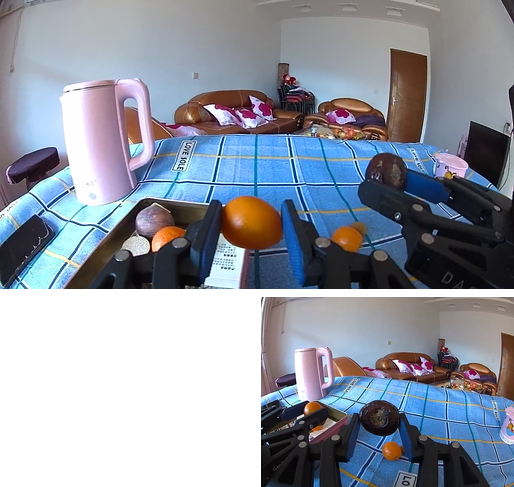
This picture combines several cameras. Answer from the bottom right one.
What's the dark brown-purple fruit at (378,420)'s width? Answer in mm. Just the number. 41
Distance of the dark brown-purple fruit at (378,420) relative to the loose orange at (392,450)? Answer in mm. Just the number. 111
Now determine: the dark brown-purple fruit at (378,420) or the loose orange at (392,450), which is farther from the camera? loose orange
